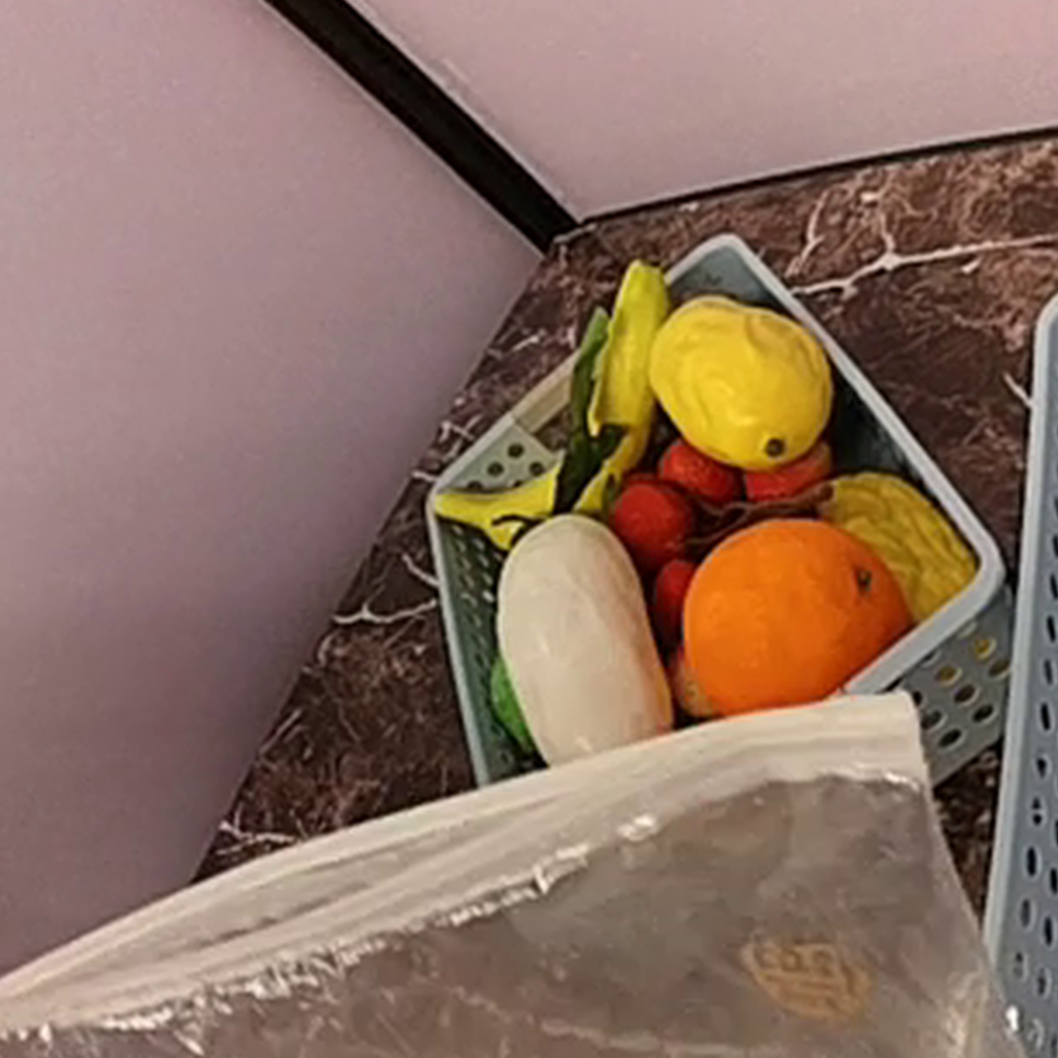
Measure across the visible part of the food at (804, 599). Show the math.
Actual size ≈ 7.3 cm
Edges: (691, 675), (873, 554)
Size in pixels = √((873 − 691)² + (675 − 554)²) = 219 px
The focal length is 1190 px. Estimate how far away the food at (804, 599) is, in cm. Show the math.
Depth = focal length × actual size / size in pixels = 1190 × 7.3 / 219 = 39.7 cm
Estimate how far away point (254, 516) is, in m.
0.796
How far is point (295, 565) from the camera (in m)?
0.822
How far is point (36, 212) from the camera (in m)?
0.671
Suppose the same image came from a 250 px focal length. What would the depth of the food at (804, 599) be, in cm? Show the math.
Depth = focal length × actual size / size in pixels = 250 × 7.3 / 219 = 8.3 cm
